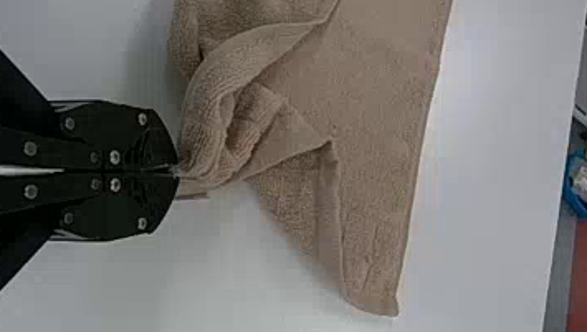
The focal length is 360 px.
lens-to-towel at pixel (381,121) distance (inches): 12
distance from camera to the spot at (136,71) (inches): 9
the spot at (247,275) / the towel at pixel (381,121) distance (inches): 6
the spot at (119,32)/the spot at (376,104) closer to camera: spot at (119,32)
